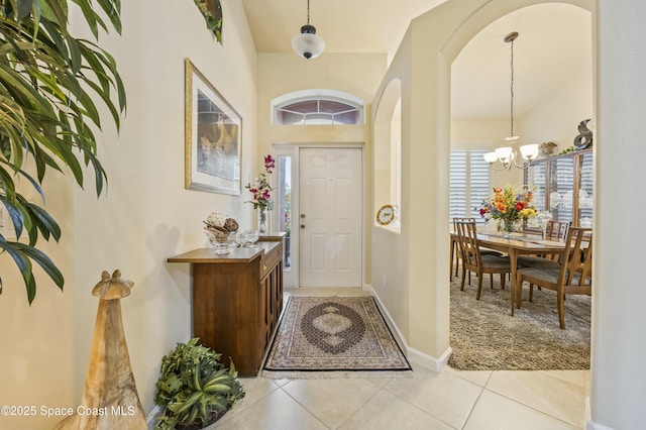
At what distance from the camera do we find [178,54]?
1.62 metres

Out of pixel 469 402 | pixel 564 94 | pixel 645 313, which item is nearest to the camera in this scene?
pixel 645 313

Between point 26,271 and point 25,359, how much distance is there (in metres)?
0.74

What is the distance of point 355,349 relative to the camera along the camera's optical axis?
6.70 ft

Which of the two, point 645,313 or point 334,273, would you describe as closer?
point 645,313

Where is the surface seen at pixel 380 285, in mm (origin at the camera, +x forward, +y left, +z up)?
(2924, -676, -832)

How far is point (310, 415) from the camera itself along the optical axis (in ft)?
4.67

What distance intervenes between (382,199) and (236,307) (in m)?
2.30

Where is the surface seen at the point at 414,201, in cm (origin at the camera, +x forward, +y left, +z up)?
(187, -69, 10)

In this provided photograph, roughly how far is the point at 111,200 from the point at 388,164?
2916 millimetres

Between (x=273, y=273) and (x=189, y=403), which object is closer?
(x=189, y=403)

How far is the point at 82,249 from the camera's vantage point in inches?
39.4

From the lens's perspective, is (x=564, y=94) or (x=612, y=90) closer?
(x=612, y=90)

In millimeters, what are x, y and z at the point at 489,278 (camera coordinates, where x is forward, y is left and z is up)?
(4008, -2698, -1025)

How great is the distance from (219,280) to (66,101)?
4.15ft

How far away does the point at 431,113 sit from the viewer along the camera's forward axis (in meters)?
1.79

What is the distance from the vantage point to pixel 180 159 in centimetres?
166

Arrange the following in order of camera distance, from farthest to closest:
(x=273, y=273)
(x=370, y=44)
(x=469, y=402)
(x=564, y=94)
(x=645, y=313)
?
(x=564, y=94)
(x=370, y=44)
(x=273, y=273)
(x=469, y=402)
(x=645, y=313)

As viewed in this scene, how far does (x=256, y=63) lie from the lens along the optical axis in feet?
11.6

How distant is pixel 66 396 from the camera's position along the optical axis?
0.98 meters

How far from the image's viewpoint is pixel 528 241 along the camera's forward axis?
111 inches

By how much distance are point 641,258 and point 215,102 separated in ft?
9.32

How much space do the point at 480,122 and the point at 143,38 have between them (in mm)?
5582
